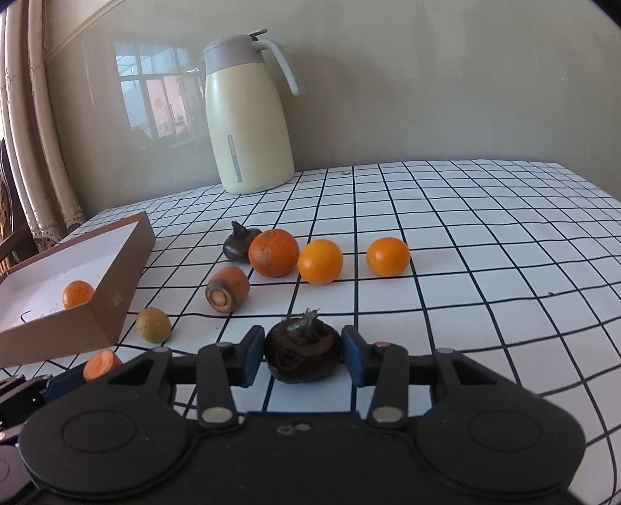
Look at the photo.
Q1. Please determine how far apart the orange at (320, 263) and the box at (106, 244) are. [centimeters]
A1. approximately 33.0 cm

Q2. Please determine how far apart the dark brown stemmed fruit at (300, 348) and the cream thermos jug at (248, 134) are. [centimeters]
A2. approximately 38.4 cm

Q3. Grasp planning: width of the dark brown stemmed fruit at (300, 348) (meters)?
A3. approximately 0.035 m

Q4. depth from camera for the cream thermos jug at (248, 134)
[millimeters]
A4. approximately 413 mm

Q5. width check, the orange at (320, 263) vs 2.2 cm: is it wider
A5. yes

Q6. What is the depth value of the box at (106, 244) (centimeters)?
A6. approximately 35.0 cm

